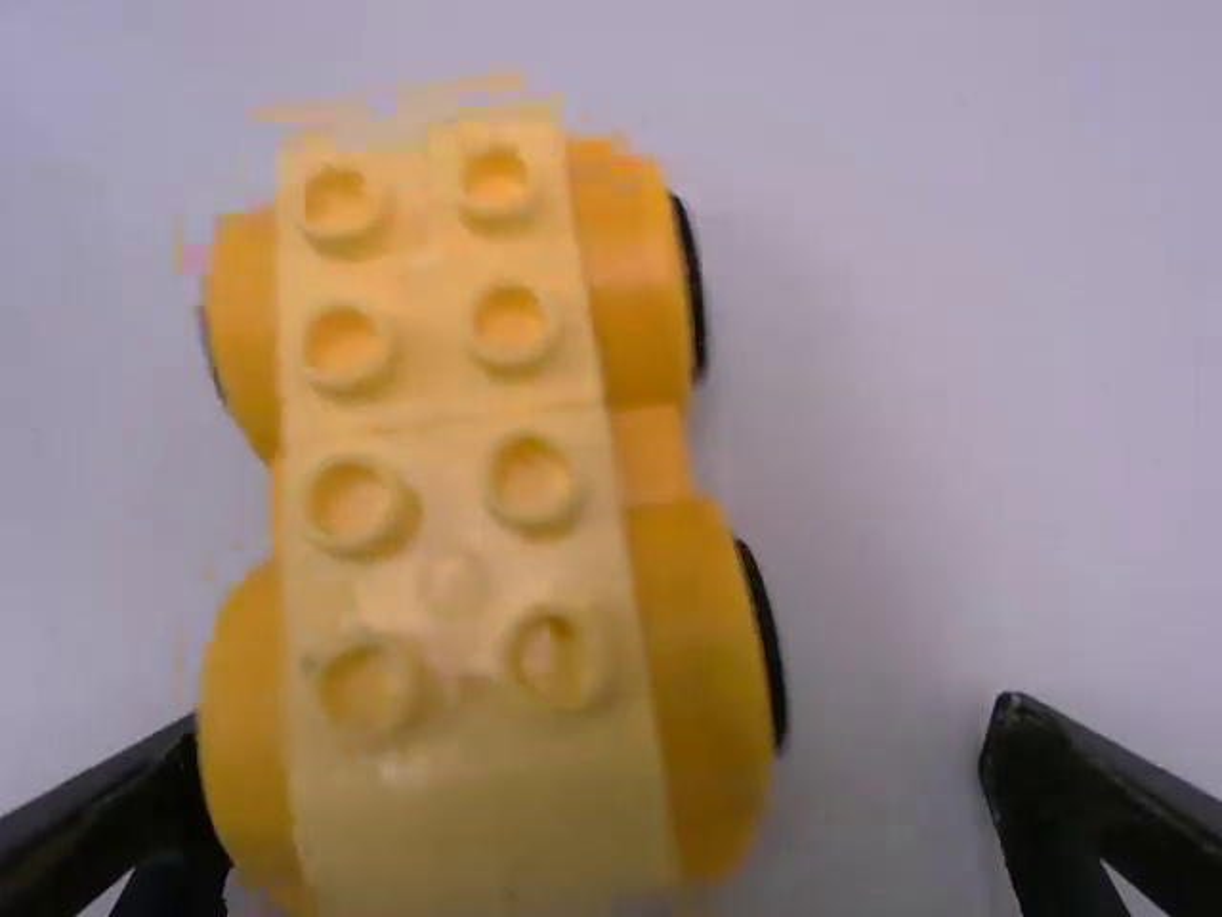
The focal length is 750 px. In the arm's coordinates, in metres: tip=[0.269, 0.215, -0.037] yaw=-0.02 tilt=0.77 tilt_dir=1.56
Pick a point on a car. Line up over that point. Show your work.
Car: pixel (447, 516)
Spot straight below the gripper: (618, 741)
Offset right in the image ≈ -0.014 m
Offset up in the image ≈ 0.020 m
Image right, in the arm's axes = (cos(yaw), sin(yaw)) = (cos(-0.02), sin(-0.02)) = (1.000, -0.020)
Image up, in the arm's axes = (-sin(yaw), cos(yaw)) = (0.020, 1.000)
Move = offset right × image right + offset up × image up = -0.014 × (1.000, -0.020) + 0.020 × (0.020, 1.000) = (-0.014, 0.020) m
New position = tip + move = (0.269, 0.215) + (-0.014, 0.020) = (0.255, 0.235) m
Distance to move = √((-0.014)² + 0.020²) = 0.024 m
Lined up to begin with (within 0.02 m)? 0.024 ≥ 0.02, so no
